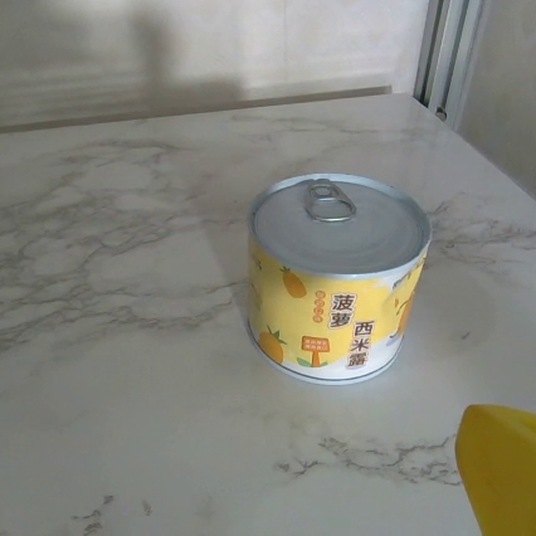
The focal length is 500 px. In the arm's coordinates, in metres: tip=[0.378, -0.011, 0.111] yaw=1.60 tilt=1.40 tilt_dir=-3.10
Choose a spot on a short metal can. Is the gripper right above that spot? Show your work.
Short metal can: at (340, 279)
Spot straight below the gripper: below the image
Gap right in the image ≈ 0.043 m
Gap up in the image ≈ 0.084 m
Image right, in the arm's axes = (cos(yaw), sin(yaw)) = (cos(1.60), sin(1.60)) = (-0.029, 1.000)
Image up, in the arm's axes = (-sin(yaw), cos(yaw)) = (-1.000, -0.029)
Move = gap right × image right + gap up × image up = 0.043 × (-0.029, 1.000) + 0.084 × (-1.000, -0.029) = (-0.085, 0.041) m
New position = tip + move = (0.378, -0.011) + (-0.085, 0.041) = (0.293, 0.030) m
Distance to move = √((-0.085)² + 0.041²) = 0.094 m
Lined up (within 0.02 m)? 0.094 ≥ 0.02, so no
